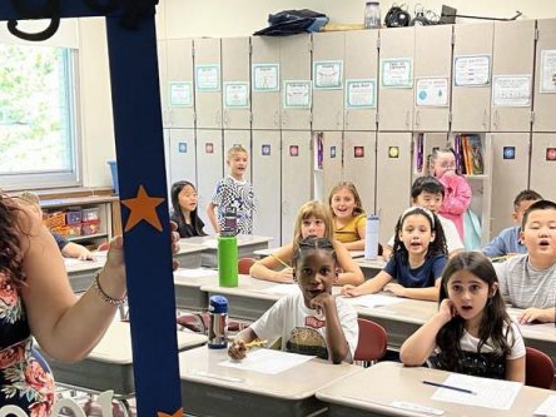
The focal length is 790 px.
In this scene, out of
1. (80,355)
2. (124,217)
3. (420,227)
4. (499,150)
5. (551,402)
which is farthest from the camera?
(499,150)

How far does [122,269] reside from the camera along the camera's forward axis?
45.6 inches

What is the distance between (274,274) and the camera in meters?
3.95

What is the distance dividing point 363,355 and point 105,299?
1854mm

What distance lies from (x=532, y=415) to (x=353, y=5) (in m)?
5.68

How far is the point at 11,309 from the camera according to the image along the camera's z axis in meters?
1.25

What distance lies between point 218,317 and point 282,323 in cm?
32

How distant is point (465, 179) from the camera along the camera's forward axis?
614 cm

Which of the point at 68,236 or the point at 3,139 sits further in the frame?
the point at 68,236

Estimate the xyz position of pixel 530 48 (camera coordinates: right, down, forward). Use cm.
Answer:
(191, -121, 597)

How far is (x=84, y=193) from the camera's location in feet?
24.5

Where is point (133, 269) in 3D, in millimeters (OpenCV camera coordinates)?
(-203, 86, 1106)

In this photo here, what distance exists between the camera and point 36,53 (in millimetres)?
2732

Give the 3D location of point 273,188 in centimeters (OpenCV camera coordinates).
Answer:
(-4, -18, 733)

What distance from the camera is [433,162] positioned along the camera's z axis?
6.31 m

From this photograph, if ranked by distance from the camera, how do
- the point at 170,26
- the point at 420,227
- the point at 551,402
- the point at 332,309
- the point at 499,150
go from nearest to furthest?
1. the point at 551,402
2. the point at 332,309
3. the point at 420,227
4. the point at 499,150
5. the point at 170,26

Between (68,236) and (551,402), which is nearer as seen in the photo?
(551,402)

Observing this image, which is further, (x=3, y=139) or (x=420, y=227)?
(x=420, y=227)

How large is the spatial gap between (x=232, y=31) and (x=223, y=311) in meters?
5.70

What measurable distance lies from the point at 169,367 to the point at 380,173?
5732 mm

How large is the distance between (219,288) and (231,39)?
4161 millimetres

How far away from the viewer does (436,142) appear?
650cm

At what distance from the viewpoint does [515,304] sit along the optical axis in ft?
10.9
